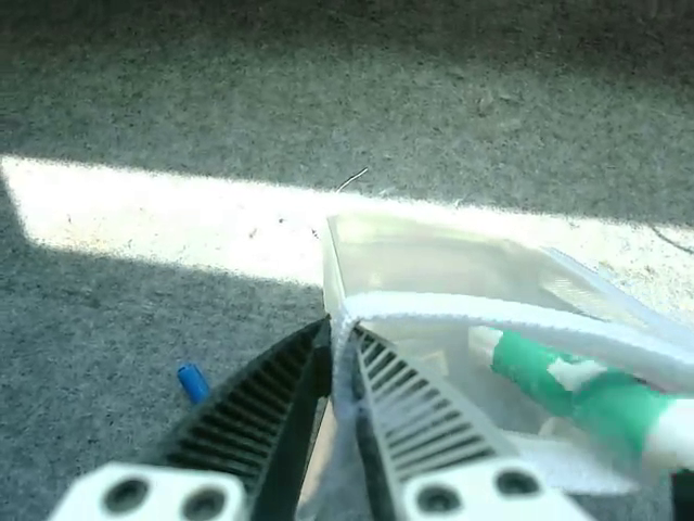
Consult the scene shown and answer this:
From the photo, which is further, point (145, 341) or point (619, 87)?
point (619, 87)

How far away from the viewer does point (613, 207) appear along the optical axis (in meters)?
0.321

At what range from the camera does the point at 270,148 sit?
0.316 metres

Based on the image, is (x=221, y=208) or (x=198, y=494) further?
(x=221, y=208)

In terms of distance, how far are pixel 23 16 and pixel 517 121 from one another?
0.341 m

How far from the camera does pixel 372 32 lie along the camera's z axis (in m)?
0.343

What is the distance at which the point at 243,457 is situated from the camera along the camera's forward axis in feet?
0.284

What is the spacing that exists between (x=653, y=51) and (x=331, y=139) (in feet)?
0.808

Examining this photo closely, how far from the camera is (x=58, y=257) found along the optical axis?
0.947 feet

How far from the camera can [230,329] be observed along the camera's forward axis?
28.5 centimetres

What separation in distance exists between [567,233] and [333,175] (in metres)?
0.154

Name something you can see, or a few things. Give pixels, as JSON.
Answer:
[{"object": "clear pouch", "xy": [434, 255]}, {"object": "green-and-white pen", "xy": [575, 394]}]

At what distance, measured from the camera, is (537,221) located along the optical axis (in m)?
0.315

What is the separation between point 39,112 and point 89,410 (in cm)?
18.9

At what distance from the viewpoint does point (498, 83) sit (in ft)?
1.114

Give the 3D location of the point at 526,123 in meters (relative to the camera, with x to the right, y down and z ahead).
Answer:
(0.123, -0.094, 0.333)

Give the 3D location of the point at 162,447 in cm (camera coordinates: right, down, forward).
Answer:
(-3.2, 3.3, 8.7)
